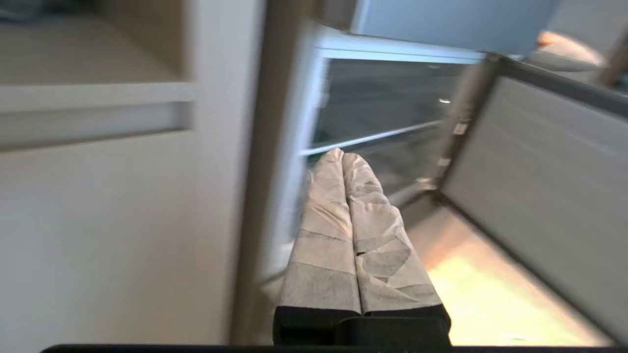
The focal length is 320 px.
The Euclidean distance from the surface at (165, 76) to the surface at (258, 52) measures 9.7 cm.
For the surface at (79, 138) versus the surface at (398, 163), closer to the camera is the surface at (79, 138).
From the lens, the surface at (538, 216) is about 67.8 cm away.
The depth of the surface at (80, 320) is 32.6 cm.
